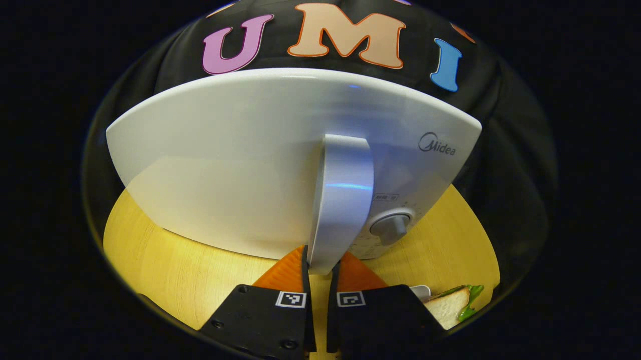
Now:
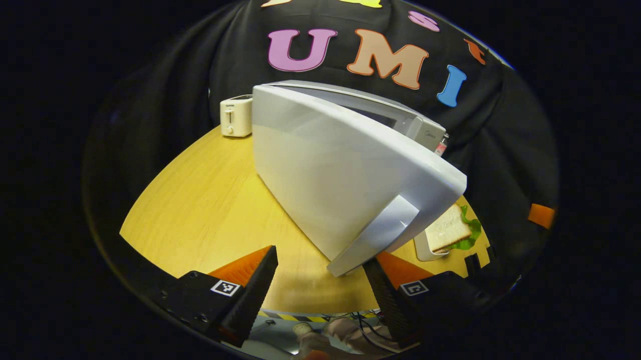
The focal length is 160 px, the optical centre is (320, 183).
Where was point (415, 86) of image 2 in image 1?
[396, 64]
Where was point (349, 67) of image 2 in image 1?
[291, 50]
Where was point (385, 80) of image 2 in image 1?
[349, 60]
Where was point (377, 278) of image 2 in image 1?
on the gripper
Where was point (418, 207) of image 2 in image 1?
moved
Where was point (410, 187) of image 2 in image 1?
moved
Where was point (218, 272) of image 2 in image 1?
on the gripper
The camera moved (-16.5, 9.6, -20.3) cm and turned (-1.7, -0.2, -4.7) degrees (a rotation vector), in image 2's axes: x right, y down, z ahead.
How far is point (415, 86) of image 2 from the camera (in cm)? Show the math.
Match in image 1: (396, 64)
Lens distortion: too large to triangulate
Depth by eye ≈ 50.2 cm
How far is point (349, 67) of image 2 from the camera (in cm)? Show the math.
Match in image 1: (291, 50)
Lens distortion: too large to triangulate
Depth by eye ≈ 50.1 cm
